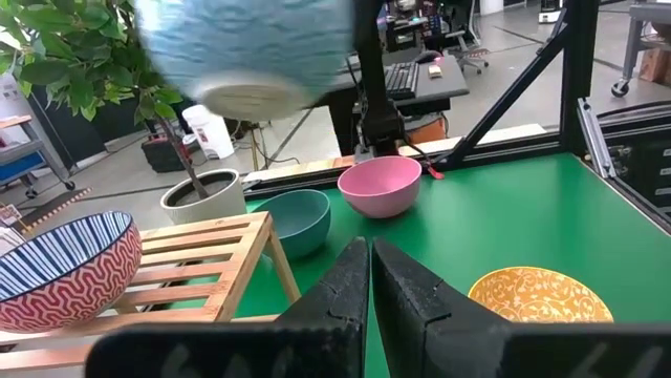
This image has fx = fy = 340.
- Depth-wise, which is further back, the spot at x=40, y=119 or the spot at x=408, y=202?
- the spot at x=40, y=119
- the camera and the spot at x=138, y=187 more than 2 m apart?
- yes
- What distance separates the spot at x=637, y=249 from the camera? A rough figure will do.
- 0.4 m
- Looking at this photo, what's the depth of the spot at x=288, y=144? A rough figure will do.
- 3.7 m
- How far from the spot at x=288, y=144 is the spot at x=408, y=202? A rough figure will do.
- 3.2 m
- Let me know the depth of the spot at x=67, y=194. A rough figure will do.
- 4.2 m
